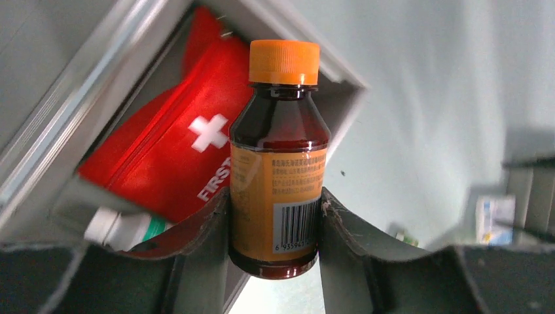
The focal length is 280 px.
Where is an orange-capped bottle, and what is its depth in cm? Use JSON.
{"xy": [280, 132], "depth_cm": 10.8}
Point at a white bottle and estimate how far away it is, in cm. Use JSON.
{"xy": [116, 230], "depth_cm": 24.8}
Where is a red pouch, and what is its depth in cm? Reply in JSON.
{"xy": [158, 163], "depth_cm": 24.9}
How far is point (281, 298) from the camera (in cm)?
36.4
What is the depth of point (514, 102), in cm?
48.5
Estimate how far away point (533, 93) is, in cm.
50.0
